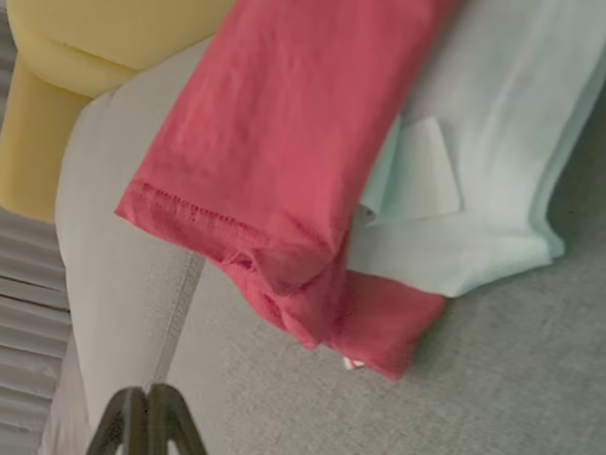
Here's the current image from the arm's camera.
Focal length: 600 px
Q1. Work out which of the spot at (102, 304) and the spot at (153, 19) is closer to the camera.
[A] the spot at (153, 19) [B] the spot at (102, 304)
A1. [B] the spot at (102, 304)

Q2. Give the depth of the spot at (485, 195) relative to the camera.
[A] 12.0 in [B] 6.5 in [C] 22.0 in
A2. [B] 6.5 in

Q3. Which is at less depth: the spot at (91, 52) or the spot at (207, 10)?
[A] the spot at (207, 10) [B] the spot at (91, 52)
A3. [A] the spot at (207, 10)

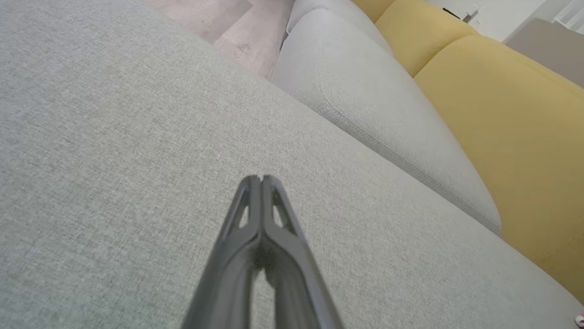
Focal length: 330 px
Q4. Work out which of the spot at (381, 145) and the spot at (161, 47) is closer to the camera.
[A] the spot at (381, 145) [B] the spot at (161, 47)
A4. [B] the spot at (161, 47)

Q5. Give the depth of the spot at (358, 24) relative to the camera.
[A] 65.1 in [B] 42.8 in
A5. [A] 65.1 in

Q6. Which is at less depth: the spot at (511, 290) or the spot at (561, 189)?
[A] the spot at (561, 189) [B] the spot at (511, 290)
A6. [B] the spot at (511, 290)

